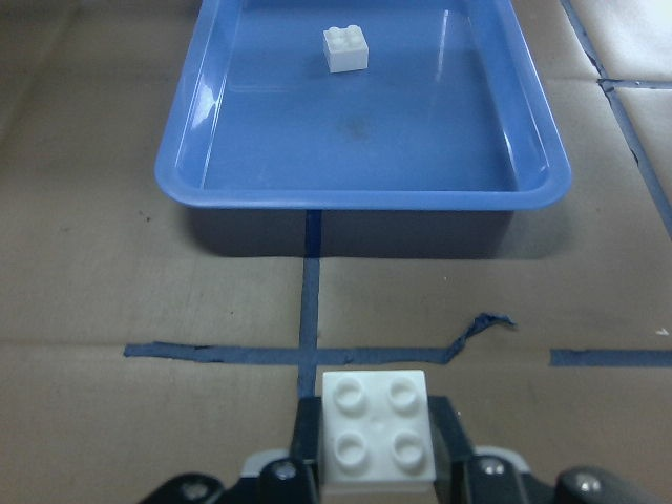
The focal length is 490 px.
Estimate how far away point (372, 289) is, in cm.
29.5
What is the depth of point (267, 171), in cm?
34.9
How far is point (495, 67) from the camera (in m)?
0.400
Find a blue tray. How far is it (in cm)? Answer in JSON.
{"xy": [444, 126], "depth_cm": 37.6}
